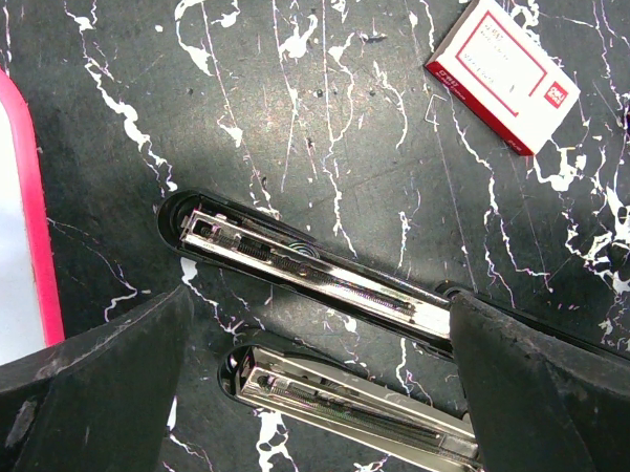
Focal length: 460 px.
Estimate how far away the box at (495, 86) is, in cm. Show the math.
Physical size ≈ 4.1 cm
Opposite edges: (473, 110), (536, 44)
Apparent size = √((536 − 473)² + (110 − 44)²) = 91 px
Distance = focal length × physical size ÷ apparent size = 460 × 4.1 ÷ 91 = 20.7 cm
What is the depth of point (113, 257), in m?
0.194
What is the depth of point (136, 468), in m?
0.108
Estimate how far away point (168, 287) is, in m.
0.201
